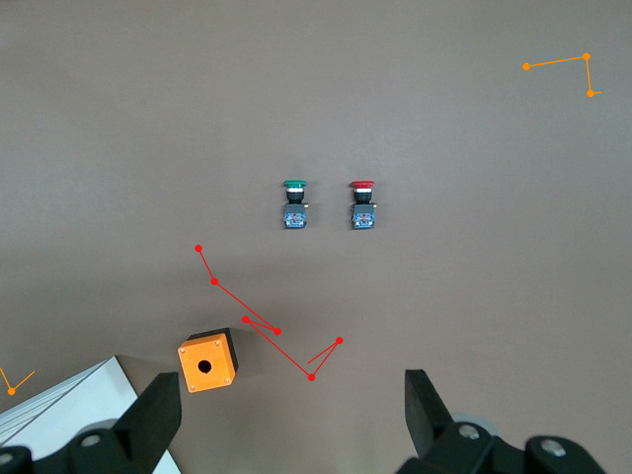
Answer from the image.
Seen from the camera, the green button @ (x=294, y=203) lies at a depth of 0.633 meters.
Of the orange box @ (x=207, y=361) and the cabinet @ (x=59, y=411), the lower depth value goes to the cabinet.
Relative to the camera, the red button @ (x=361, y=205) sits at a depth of 0.622 meters.
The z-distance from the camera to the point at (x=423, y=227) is 0.655 meters.
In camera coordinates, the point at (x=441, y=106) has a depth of 0.632 meters.
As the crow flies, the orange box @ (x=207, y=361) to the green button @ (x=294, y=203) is 0.298 meters.
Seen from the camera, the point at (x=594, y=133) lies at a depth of 0.637 meters.
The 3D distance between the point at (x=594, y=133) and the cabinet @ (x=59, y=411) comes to 0.919 meters.
